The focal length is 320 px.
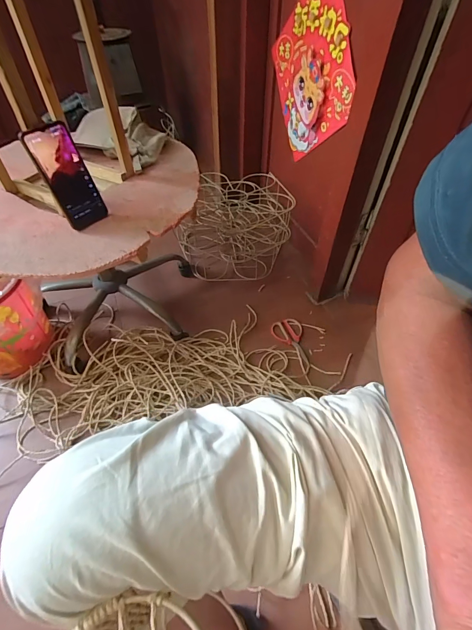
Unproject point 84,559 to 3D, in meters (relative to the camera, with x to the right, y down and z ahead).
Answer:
(-0.094, 0.152, 0.199)

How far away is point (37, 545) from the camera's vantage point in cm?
20.2

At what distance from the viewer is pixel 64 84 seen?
134.8cm

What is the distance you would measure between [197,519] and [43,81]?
0.80m

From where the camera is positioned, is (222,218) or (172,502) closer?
(172,502)

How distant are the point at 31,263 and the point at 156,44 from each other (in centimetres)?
111.9

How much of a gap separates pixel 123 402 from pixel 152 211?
445 mm

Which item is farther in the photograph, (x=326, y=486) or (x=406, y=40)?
(x=406, y=40)

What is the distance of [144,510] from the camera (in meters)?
0.21

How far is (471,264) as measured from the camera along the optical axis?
0.22 metres

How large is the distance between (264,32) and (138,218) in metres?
1.09

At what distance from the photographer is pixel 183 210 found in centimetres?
64.2

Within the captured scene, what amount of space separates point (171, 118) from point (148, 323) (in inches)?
46.32

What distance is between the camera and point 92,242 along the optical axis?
57.3 cm

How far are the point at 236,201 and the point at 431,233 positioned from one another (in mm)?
956

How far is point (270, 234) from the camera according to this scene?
1100 mm

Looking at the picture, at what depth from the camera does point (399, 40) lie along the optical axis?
57.8 centimetres

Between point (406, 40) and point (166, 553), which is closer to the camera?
point (166, 553)

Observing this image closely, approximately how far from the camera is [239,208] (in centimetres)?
114.1

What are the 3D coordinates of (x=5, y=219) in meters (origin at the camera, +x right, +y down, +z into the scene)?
(-0.432, -0.178, 0.600)

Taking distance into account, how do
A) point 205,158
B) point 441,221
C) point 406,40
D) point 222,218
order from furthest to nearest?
point 205,158, point 222,218, point 406,40, point 441,221

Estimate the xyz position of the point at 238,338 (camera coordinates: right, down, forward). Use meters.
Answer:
(0.008, 0.066, 0.909)

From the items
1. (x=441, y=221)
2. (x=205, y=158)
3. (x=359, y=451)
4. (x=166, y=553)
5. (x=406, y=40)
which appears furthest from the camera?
(x=205, y=158)
